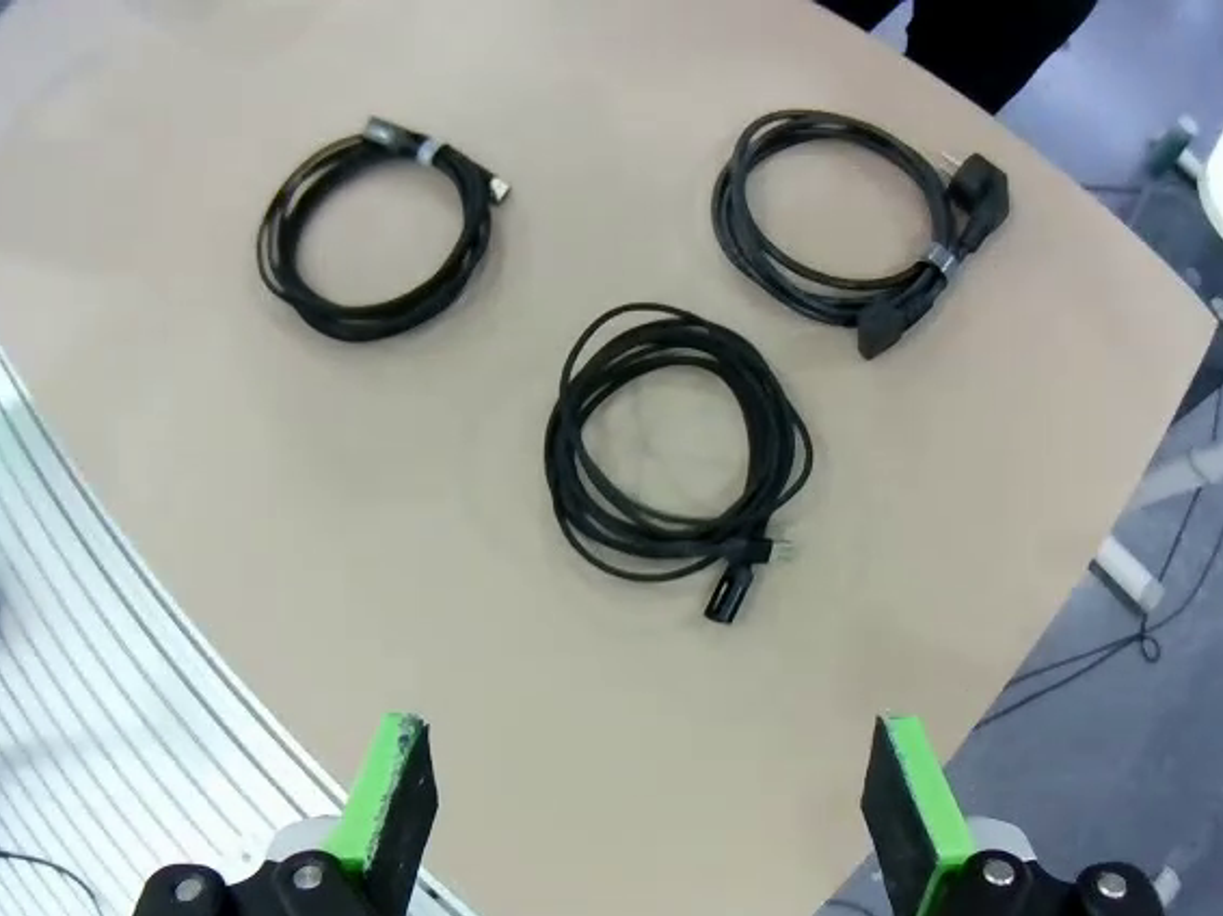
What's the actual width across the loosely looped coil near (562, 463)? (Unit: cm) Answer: about 13.3cm
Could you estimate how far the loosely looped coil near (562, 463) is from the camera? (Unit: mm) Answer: about 415mm
